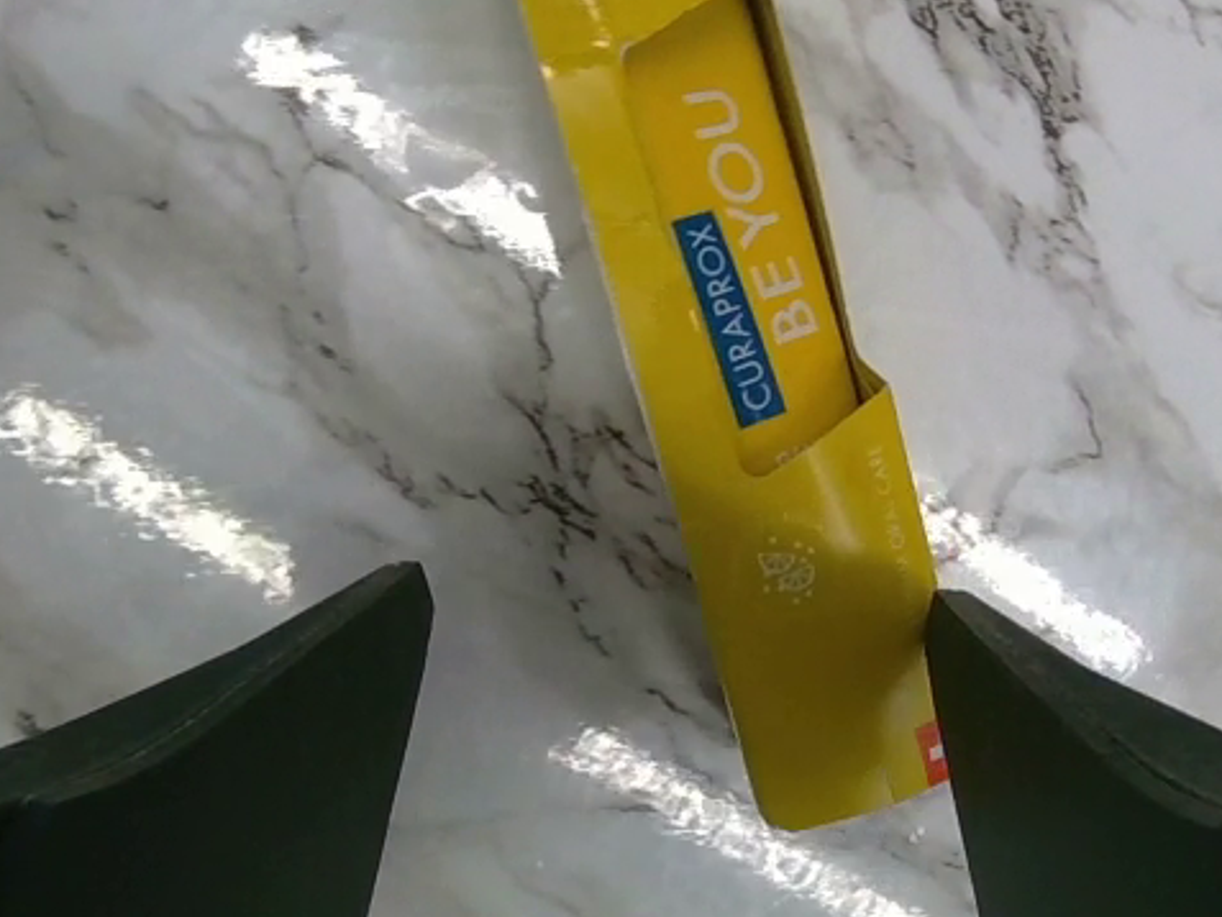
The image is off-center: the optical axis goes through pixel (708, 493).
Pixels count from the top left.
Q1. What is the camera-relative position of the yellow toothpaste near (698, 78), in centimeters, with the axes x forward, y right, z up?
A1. (14.2, -0.2, 5.9)

